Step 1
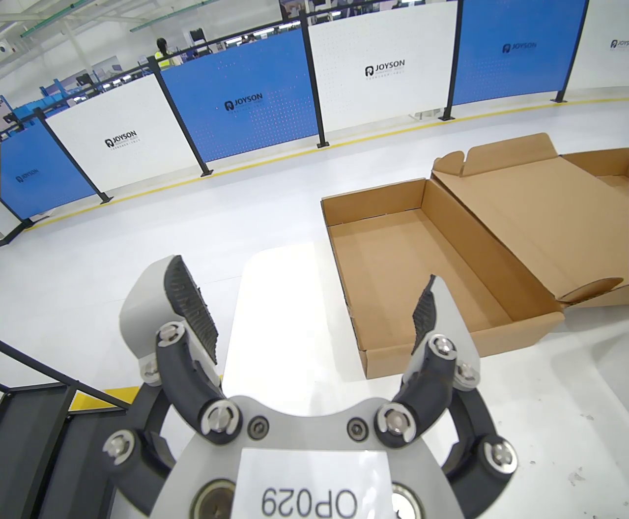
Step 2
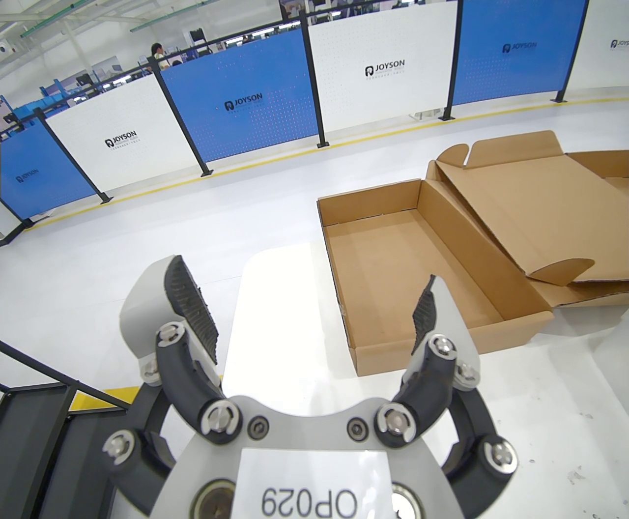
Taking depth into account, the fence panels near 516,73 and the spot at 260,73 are 280 centimeters apart.
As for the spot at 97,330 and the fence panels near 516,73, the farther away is the fence panels near 516,73.
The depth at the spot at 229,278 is 149 centimeters.
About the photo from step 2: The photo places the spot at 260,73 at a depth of 233 centimeters.
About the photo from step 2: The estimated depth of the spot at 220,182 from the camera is 254 centimeters.
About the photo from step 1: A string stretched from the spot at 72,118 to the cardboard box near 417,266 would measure 346 centimeters.
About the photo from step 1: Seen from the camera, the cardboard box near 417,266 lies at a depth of 39 centimeters.
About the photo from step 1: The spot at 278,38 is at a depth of 217 centimeters.
